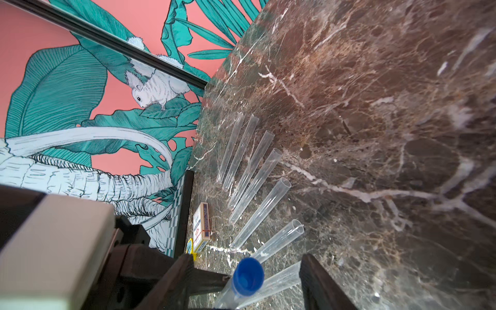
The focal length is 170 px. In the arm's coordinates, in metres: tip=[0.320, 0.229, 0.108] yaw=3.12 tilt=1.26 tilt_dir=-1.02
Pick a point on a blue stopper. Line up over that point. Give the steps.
Blue stopper: at (248, 276)
Going straight down, the gripper lands at: (349, 257)
Offset right in the picture ≈ -0.007 m
Offset up in the picture ≈ -0.008 m
Picture right, in the arm's axes = (cos(yaw), sin(yaw)) = (cos(3.12), sin(3.12)) = (-1.000, 0.022)
Picture up, in the arm's axes = (-sin(yaw), cos(yaw)) = (-0.022, -1.000)
Move = offset right × picture right + offset up × picture up = -0.007 × (-1.000, 0.022) + (-0.008) × (-0.022, -1.000) = (0.007, 0.008) m
Target = tip + move = (0.320, 0.229) + (0.007, 0.008) = (0.327, 0.237) m
Distance to move = √(0.007² + 0.008²) = 0.011 m
Lined up to begin with (within 0.02 m)? 0.011 < 0.02, so yes
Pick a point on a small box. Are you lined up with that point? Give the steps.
Small box: at (202, 233)
Going straight down, the gripper lands at: (349, 257)
Offset right in the picture ≈ -0.299 m
Offset up in the picture ≈ 0.038 m
Picture right, in the arm's axes = (cos(yaw), sin(yaw)) = (cos(3.12), sin(3.12)) = (-1.000, 0.022)
Picture up, in the arm's axes = (-sin(yaw), cos(yaw)) = (-0.022, -1.000)
Move = offset right × picture right + offset up × picture up = -0.299 × (-1.000, 0.022) + 0.038 × (-0.022, -1.000) = (0.298, -0.045) m
Target = tip + move = (0.320, 0.229) + (0.298, -0.045) = (0.618, 0.184) m
Distance to move = √(0.298² + (-0.045)²) = 0.301 m
Lined up (within 0.02 m)? 0.301 ≥ 0.02, so no
